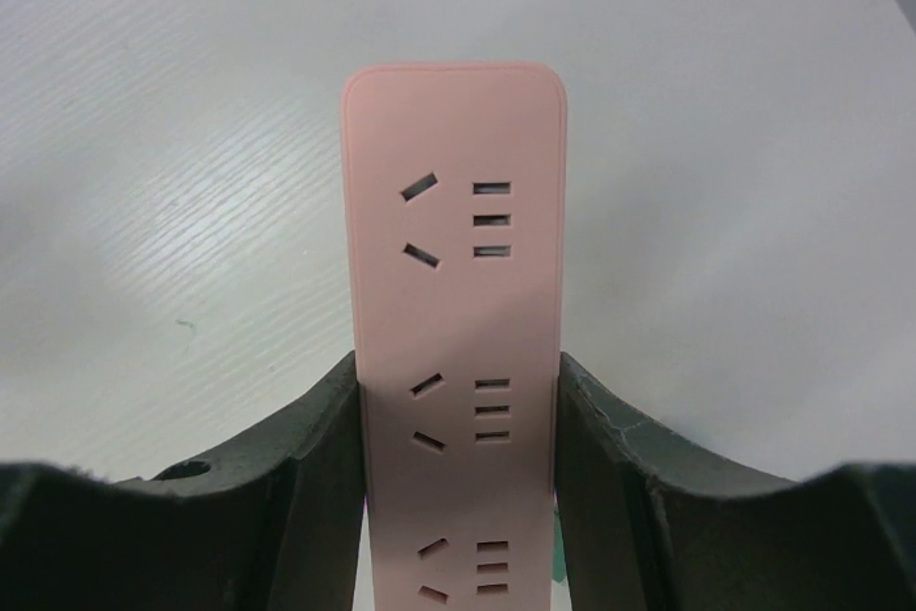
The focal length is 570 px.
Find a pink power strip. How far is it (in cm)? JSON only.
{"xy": [452, 127], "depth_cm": 10.6}
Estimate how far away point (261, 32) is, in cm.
28.0
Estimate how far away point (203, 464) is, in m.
0.078
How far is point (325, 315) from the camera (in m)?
0.293
